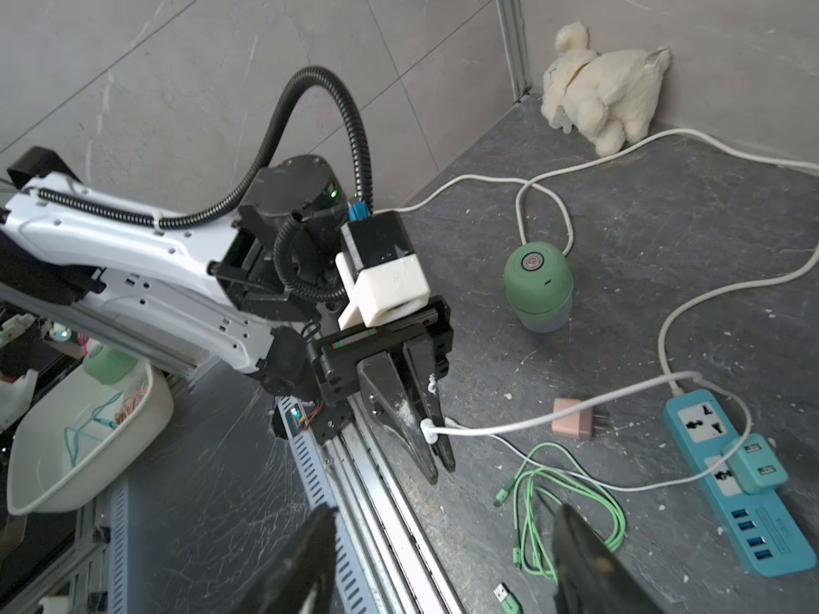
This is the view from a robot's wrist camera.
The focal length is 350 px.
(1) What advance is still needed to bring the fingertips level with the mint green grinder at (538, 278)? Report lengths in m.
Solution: 0.353 metres
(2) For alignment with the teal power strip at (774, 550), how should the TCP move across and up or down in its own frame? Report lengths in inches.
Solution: right: 11.3 inches / down: 8.8 inches
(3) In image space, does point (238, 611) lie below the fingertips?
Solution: yes
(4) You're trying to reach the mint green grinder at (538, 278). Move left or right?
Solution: right
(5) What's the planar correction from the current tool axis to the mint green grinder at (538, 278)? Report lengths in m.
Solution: right: 0.109 metres / down: 0.068 metres
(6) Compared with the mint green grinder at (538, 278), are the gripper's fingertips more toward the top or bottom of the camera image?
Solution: bottom
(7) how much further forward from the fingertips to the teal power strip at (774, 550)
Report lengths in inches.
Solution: 5.3 inches
